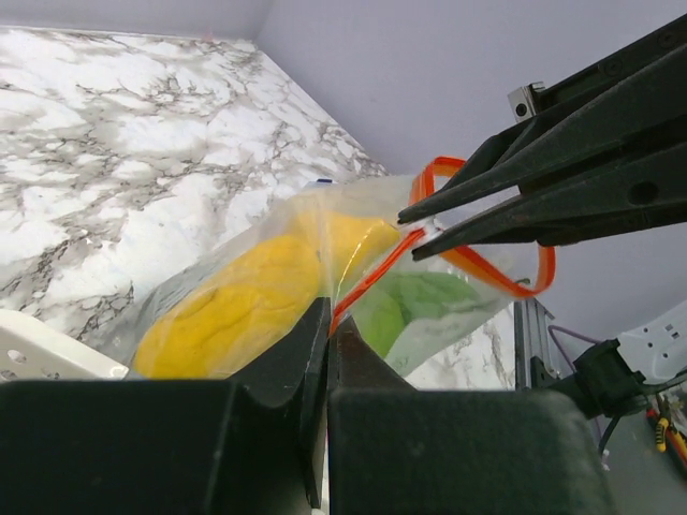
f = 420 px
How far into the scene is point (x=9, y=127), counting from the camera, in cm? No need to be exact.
33 centimetres
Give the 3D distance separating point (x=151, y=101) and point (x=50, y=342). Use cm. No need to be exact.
37 centimetres
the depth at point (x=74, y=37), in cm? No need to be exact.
46 centimetres
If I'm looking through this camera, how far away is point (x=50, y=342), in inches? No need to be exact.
7 inches
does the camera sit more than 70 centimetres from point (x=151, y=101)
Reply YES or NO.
NO
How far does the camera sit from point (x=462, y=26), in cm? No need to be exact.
72 centimetres
